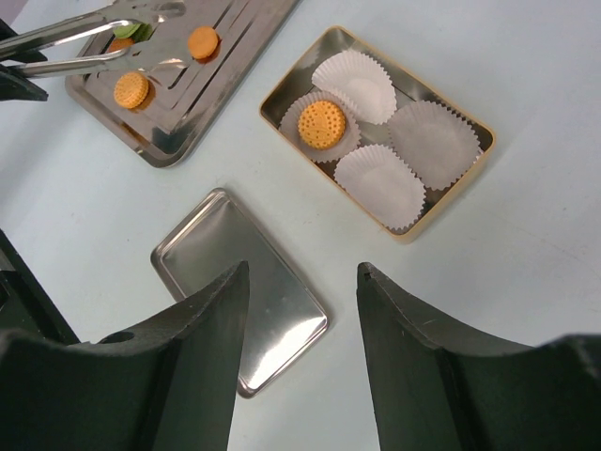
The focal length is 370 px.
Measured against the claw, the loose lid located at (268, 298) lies left.
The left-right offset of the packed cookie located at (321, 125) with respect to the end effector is 18 mm to the right.
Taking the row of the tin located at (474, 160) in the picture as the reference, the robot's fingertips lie below it.
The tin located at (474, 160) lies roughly 219 mm from the fingertips.
